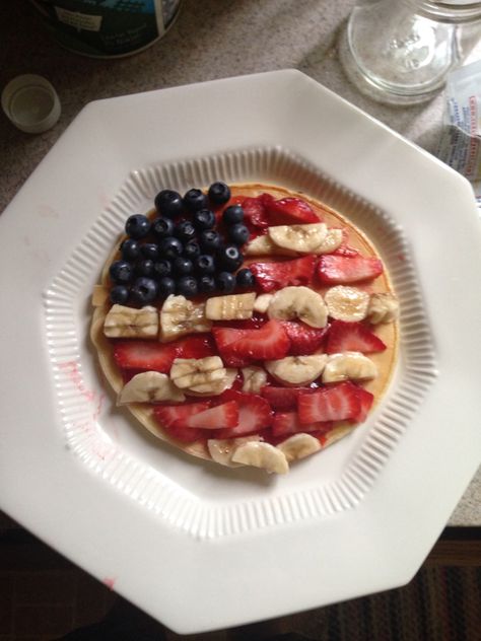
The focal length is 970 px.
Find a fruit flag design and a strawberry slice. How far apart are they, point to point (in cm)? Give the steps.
Fruit flag design: pixel (246, 324), depth ≈ 54.9 cm
Strawberry slice: pixel (253, 342), depth ≈ 53.8 cm
Difference across the image ≈ 1.1 cm
Depth difference = 54.9 − 53.8 = 1.1 cm
Straight-line distance = √(difference across the image² + depth difference²) = √(1.1² + 1.1²) = 1.6 cm
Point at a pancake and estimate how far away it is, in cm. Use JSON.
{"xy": [264, 439], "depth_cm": 54.4}
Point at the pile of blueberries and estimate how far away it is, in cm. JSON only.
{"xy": [182, 248], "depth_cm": 54.7}
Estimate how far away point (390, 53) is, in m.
0.601
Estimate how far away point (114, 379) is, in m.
0.550
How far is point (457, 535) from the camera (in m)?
0.642
